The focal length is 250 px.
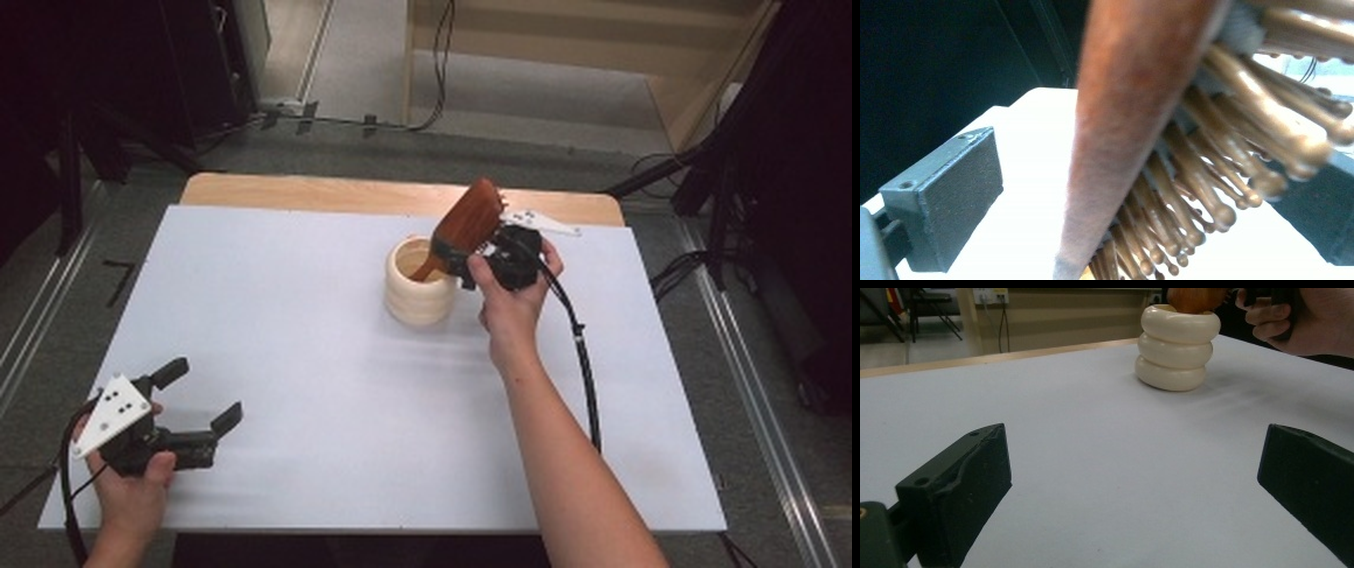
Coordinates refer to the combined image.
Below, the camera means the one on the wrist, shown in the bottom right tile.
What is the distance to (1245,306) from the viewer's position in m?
0.339

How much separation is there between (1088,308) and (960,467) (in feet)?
5.597

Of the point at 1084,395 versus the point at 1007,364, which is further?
the point at 1007,364

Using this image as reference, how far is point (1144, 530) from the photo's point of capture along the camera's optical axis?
6.67 inches

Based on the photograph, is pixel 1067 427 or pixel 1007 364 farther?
pixel 1007 364

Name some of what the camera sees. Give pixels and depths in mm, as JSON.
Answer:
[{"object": "cream holder", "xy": [1177, 345], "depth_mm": 318}]

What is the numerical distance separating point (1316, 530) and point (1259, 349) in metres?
0.610

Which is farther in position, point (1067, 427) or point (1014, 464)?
point (1067, 427)

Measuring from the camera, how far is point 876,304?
2.557 m

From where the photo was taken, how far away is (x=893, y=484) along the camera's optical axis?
0.185m

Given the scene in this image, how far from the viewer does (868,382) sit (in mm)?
313

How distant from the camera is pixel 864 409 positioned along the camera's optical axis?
0.267m

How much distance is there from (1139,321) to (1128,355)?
1458mm

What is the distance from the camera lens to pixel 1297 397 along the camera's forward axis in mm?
371

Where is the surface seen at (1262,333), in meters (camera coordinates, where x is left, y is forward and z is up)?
(-0.203, 0.329, 0.123)

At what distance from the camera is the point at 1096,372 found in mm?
397

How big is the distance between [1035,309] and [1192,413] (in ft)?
4.711

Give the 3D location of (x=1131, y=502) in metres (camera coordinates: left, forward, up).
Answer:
(-0.018, 0.188, -0.055)
